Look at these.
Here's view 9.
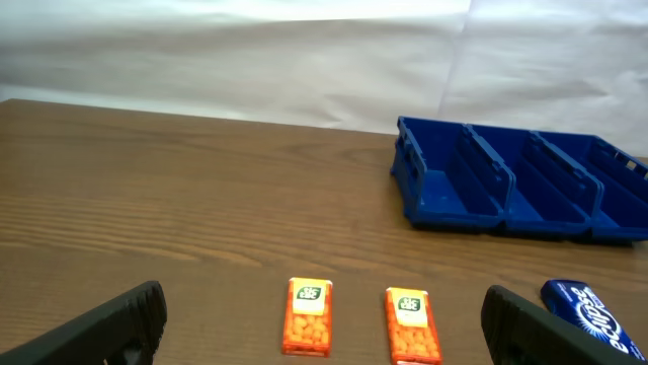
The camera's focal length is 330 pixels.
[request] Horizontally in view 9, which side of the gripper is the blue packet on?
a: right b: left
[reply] a
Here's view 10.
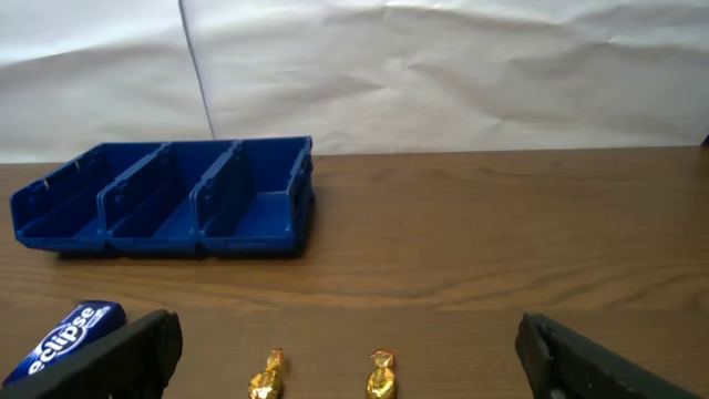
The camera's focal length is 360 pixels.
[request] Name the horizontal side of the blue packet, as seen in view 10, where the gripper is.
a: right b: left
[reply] a
